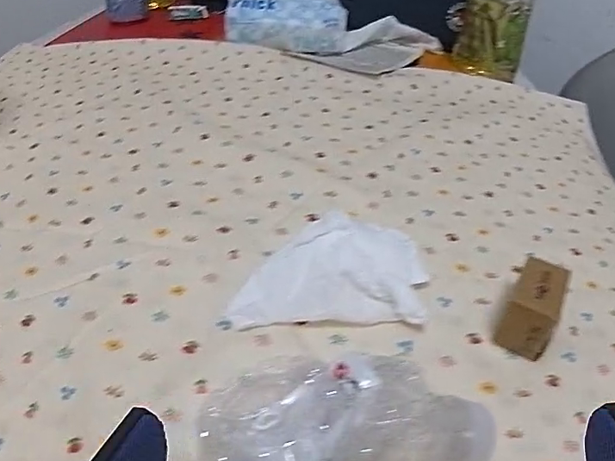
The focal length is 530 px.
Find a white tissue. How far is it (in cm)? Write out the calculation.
Position in the image: (356, 273)
Edge pixels: (257, 270), (423, 267)
Size in pixels = sqrt((423 - 257)^2 + (270 - 267)^2) = 166 px
Actual size: about 8.9 cm
Depth = focal length * actual size / size in pixels = 530 * 8.9 / 166 = 28.4 cm
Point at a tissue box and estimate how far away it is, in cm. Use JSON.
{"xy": [303, 24], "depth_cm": 55.2}
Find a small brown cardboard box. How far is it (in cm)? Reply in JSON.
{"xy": [533, 308], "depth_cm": 24.8}
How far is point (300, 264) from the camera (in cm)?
27.0
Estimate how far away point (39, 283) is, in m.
0.245
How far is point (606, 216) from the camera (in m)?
0.405
